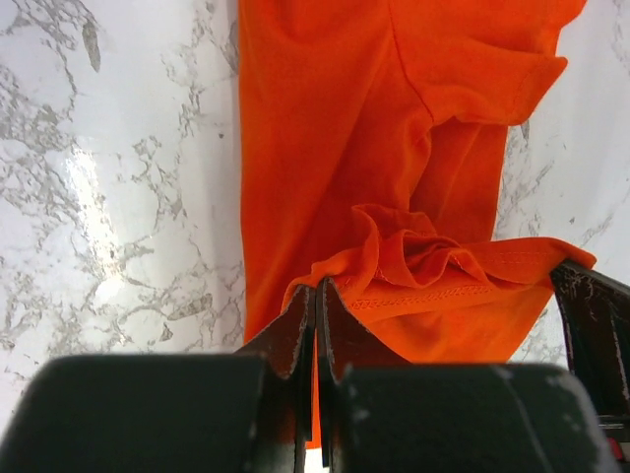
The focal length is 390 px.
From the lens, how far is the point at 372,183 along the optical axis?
21.2 centimetres

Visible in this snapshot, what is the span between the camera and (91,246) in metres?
0.189

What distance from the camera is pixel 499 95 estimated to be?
22.7 cm

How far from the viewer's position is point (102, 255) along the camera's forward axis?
0.192 metres

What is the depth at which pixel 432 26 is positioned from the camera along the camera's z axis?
20.6cm

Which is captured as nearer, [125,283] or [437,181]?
[125,283]

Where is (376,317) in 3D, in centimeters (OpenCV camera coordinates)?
(2.6, 3.7, 18.0)

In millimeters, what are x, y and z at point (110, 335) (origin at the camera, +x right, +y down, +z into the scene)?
(-114, 53, 207)

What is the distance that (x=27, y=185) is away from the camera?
0.564 ft

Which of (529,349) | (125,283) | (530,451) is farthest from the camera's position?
(529,349)

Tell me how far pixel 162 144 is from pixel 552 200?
26.8 centimetres

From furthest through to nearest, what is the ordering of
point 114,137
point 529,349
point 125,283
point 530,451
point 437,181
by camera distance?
point 529,349
point 437,181
point 125,283
point 114,137
point 530,451

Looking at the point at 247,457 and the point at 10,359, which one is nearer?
the point at 247,457

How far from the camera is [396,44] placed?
204 mm

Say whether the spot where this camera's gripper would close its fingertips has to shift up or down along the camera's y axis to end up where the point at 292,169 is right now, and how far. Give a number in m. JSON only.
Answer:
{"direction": "up", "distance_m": 0.054}

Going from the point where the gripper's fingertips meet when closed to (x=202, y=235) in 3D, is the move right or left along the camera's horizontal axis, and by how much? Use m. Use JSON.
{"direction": "left", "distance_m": 0.061}

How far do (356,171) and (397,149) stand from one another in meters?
0.025

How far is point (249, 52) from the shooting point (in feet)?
0.588

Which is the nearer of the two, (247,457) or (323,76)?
(247,457)

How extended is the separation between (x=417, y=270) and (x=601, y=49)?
211mm

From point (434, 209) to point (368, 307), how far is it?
0.318 feet

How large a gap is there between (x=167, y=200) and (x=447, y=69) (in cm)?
16.7

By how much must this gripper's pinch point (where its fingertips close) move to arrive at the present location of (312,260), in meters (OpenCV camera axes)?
(-0.003, -0.006, 0.062)

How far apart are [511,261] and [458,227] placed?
0.057 meters

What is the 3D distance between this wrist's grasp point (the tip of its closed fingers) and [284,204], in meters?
0.068

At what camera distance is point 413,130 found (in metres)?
0.213

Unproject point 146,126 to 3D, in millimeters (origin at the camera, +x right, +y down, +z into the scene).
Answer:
(-82, -52, 180)
